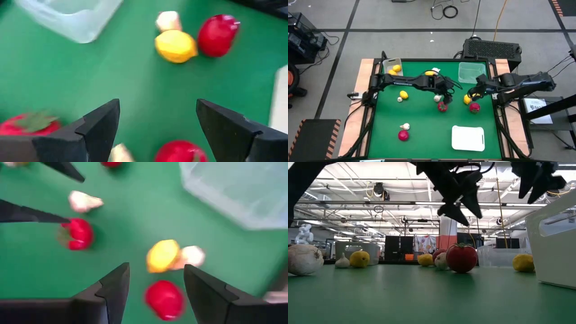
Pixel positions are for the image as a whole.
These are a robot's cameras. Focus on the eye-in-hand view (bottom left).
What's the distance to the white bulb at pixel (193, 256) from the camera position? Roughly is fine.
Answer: About 25cm
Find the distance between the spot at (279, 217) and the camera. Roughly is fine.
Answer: About 25cm
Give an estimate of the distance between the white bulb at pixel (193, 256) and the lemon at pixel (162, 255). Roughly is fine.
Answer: About 5cm
